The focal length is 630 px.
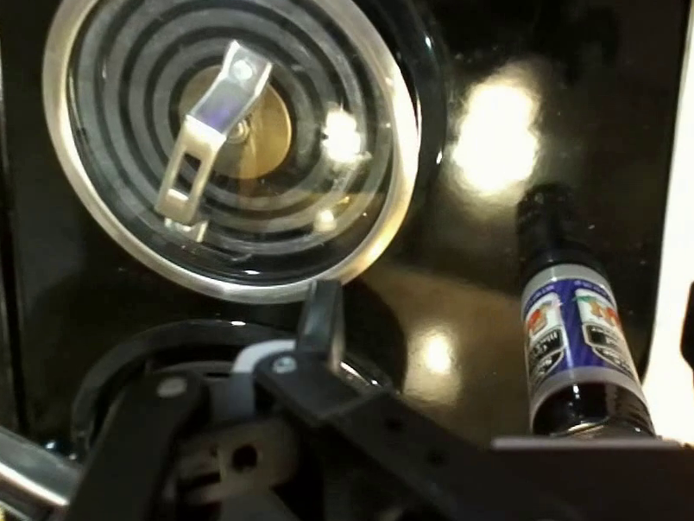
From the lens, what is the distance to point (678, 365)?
0.311 m

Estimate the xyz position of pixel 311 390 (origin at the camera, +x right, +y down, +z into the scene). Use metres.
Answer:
(-0.006, 0.022, 0.109)

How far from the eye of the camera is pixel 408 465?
0.276 feet

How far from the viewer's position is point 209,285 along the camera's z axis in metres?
0.338

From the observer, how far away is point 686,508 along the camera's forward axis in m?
0.082

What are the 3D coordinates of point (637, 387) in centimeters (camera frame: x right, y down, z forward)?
(11.1, 4.8, 23.5)

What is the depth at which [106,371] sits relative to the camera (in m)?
0.399

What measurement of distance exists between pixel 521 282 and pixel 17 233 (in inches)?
10.82

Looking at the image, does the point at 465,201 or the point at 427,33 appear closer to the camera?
the point at 427,33

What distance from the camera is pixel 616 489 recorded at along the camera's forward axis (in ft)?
0.282

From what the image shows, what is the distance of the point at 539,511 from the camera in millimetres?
72

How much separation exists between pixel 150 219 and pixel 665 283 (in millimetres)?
256

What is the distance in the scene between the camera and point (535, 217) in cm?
30.0

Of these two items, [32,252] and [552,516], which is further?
[32,252]

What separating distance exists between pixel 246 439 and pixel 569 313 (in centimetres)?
19.3

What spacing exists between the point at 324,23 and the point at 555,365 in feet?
0.554

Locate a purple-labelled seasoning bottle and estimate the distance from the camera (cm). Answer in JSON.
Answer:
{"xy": [575, 328], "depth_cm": 25.9}

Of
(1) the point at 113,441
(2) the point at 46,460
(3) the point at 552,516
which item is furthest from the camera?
(2) the point at 46,460

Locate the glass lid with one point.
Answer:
[126, 214]
